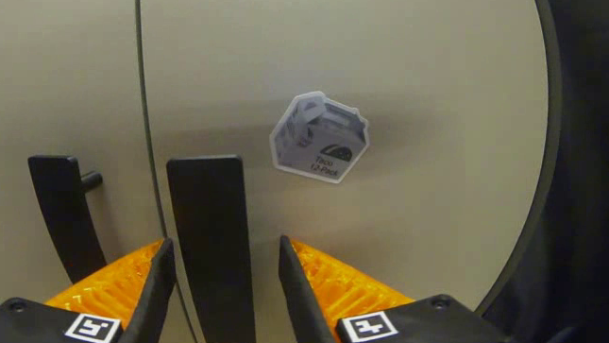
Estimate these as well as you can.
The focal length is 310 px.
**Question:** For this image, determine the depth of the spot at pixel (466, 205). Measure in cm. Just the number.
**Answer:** 17.6

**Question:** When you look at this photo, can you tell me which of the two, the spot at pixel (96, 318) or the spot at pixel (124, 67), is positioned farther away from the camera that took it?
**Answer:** spot at pixel (124, 67)

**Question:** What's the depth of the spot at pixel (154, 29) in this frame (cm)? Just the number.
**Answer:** 11.9

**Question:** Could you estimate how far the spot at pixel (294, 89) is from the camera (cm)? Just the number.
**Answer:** 13.9

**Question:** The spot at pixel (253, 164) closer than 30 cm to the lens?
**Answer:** Yep.

